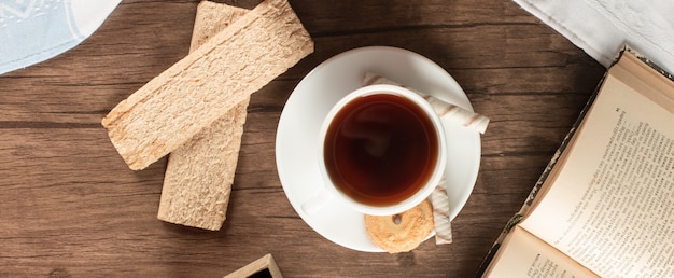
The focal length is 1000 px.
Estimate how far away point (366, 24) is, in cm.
77.1
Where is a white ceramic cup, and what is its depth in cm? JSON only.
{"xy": [398, 205], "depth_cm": 70.1}
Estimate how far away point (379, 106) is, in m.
0.719
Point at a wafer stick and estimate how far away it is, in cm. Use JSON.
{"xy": [441, 213], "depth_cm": 71.7}
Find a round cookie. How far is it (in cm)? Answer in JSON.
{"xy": [401, 228], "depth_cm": 73.3}
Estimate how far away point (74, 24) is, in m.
0.776
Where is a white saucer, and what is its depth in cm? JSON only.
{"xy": [319, 107], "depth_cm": 73.1}
